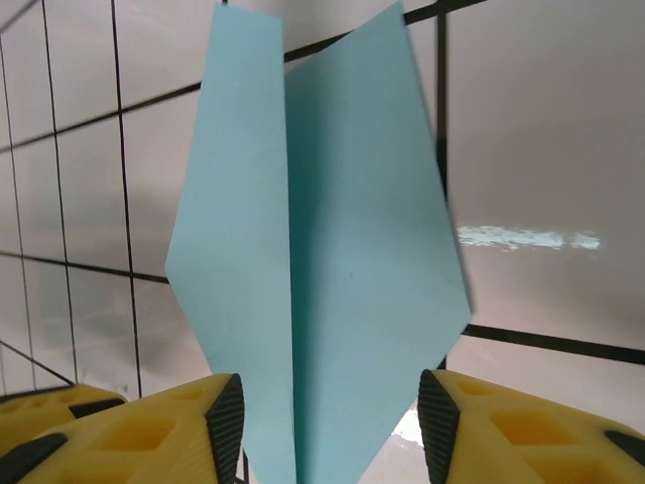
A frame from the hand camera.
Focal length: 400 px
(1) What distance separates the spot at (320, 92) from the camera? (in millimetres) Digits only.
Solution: 151
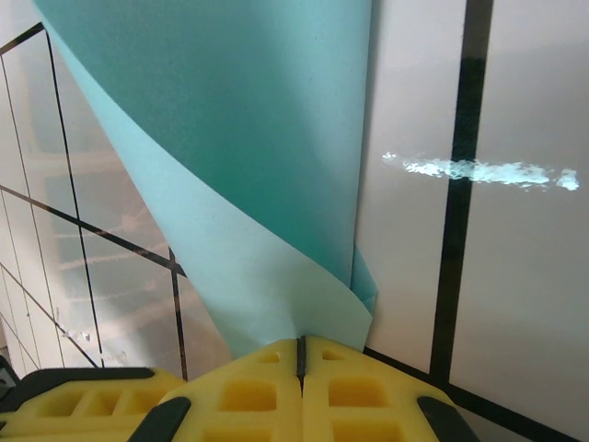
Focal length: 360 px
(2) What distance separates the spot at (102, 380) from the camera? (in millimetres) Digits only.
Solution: 114
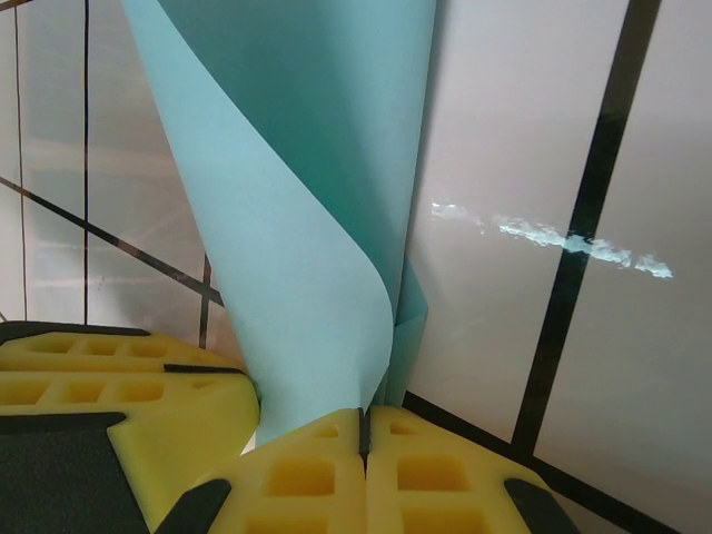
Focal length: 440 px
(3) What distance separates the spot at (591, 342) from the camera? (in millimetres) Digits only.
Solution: 67
